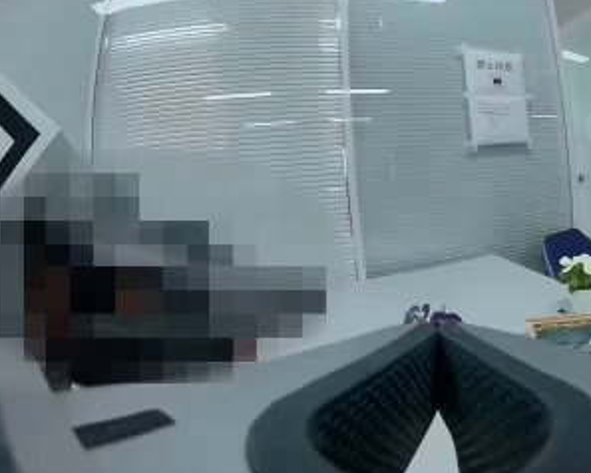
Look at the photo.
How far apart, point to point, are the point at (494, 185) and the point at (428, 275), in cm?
50.7 cm
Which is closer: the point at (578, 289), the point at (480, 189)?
The point at (578, 289)
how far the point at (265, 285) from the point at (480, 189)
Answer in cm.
126.2 cm
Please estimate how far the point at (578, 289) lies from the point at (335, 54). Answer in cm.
117.9 cm
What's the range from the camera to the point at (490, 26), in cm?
96.5 cm
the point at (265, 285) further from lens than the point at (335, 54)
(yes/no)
No
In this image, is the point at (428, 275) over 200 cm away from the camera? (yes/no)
No
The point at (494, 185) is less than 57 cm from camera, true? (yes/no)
No
